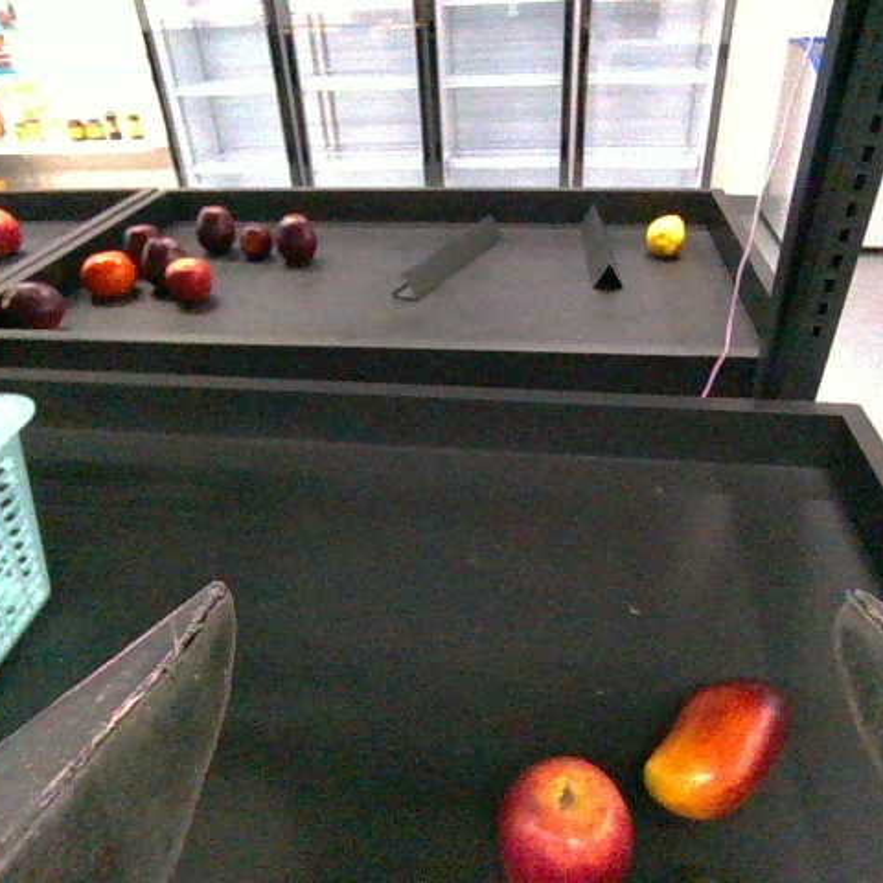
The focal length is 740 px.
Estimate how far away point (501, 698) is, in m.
0.558
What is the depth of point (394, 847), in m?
0.463
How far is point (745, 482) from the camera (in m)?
0.776
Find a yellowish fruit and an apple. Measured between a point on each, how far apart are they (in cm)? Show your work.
Yellowish fruit: at (668, 230), depth ≈ 128.9 cm
Apple: at (567, 826), depth ≈ 40.8 cm
Offset in the image plane ≈ 66.5 cm
Depth offset = 128.9 − 40.8 = 88.1 cm
Total distance = √(offset in the image plane² + depth offset²) = √(66.5² + 88.1²) = 110.4 cm
